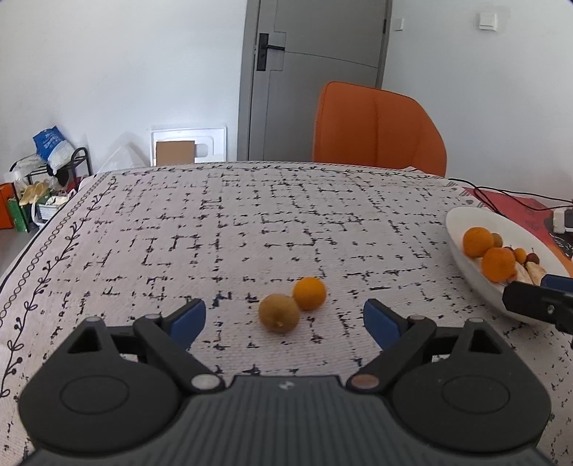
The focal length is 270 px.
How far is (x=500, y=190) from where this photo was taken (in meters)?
0.545

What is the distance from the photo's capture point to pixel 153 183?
0.353 meters

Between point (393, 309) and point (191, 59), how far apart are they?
1.596m

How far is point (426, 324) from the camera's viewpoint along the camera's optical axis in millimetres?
87

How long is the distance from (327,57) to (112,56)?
129.5cm

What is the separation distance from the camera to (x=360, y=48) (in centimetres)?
135.5

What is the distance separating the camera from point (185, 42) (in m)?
1.175

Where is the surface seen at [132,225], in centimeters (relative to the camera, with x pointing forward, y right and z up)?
(26.3, -16.8, 0.9)

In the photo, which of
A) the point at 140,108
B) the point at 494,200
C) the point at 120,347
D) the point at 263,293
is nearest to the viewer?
the point at 120,347

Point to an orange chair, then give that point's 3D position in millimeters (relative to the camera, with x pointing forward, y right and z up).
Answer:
(376, 129), at (736, 268, 309)

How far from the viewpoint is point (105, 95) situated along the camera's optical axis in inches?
47.78

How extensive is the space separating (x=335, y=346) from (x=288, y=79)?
5.176 ft

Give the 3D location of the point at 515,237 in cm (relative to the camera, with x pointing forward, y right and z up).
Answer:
(27.9, 31.9, -0.5)

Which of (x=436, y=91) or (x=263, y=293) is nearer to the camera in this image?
(x=263, y=293)

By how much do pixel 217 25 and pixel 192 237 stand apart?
4.931ft

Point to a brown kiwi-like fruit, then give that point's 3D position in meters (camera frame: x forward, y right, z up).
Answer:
[279, 318], at (0.169, -0.005, -0.055)

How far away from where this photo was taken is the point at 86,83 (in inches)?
44.40

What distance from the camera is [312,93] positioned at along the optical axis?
1.482 m

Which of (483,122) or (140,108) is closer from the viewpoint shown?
(483,122)
